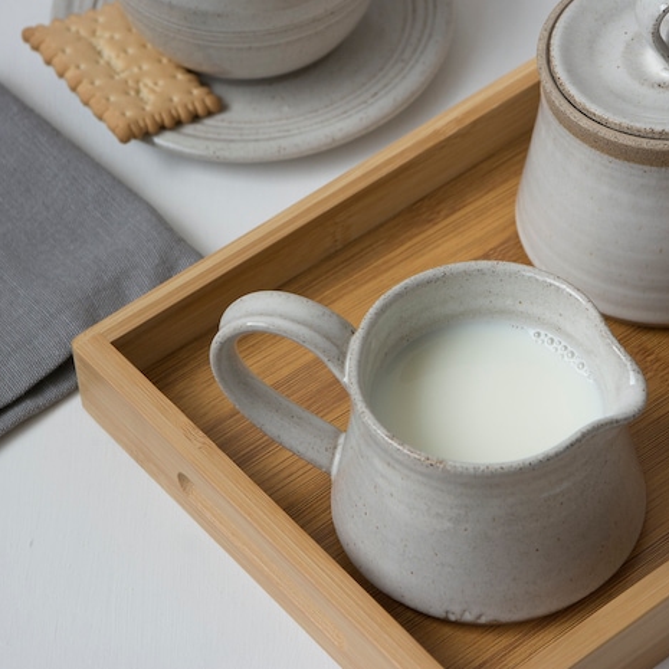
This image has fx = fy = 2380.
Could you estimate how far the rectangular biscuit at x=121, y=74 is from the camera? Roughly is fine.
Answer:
849 mm.
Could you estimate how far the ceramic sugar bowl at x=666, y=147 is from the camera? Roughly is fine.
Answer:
694 mm.
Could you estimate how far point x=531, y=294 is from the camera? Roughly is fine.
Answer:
688 mm.
